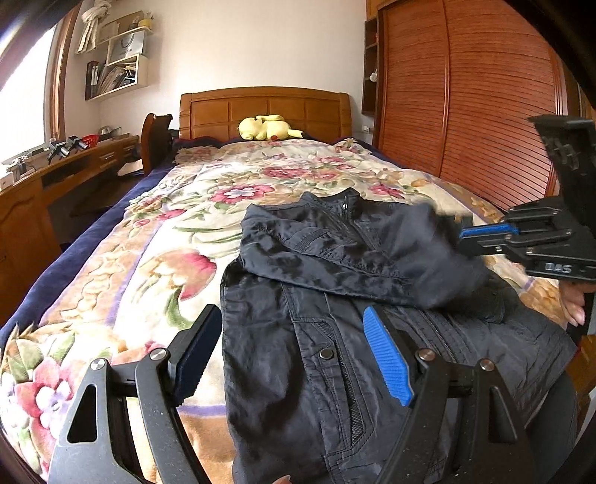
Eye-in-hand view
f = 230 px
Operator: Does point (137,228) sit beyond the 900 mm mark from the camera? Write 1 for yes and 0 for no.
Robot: 0
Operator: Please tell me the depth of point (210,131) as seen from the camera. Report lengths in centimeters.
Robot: 137.1 cm
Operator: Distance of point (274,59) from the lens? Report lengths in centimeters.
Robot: 124.4 cm
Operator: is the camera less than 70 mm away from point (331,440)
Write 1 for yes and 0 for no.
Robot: 0
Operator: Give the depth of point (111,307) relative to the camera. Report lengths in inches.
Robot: 9.7 in
